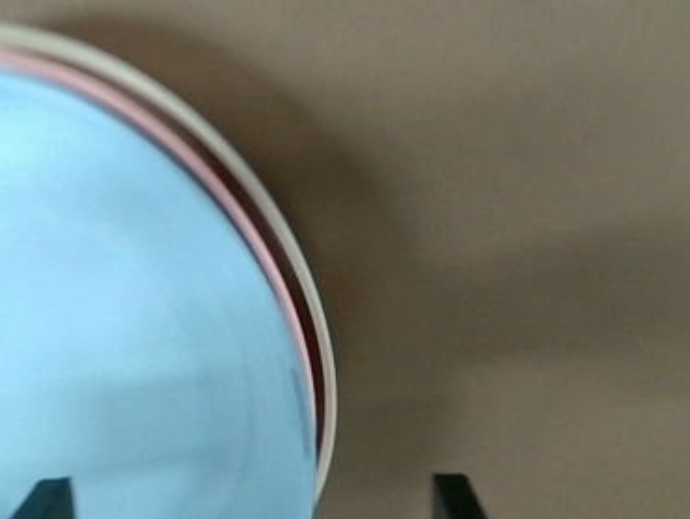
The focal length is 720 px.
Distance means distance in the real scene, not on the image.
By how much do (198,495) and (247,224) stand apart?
8.9 cm

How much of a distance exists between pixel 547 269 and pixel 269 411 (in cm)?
8.7

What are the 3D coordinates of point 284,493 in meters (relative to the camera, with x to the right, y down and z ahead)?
(-0.017, 0.065, 0.202)

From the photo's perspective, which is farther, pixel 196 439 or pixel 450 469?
pixel 450 469

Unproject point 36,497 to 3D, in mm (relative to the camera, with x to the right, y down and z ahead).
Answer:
(-61, 47, 139)

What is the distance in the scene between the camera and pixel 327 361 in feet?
0.68

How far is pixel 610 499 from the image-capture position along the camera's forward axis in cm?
22.4

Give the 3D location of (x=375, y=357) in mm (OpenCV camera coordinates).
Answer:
(9, 30, 227)

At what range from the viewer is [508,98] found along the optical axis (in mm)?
194

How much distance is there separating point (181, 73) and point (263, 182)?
4.0 centimetres

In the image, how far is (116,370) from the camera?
212mm

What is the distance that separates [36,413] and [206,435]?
5.8 cm

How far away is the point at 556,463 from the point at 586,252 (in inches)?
2.66

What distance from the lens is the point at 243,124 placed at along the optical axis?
0.21 metres

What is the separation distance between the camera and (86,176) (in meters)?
0.19

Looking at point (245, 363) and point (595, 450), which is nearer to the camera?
point (245, 363)

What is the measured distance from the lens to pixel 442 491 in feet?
0.47

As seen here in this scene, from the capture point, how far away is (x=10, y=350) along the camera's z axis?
0.22 m

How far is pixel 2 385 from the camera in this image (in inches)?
8.79

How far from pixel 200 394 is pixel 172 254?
0.04 metres
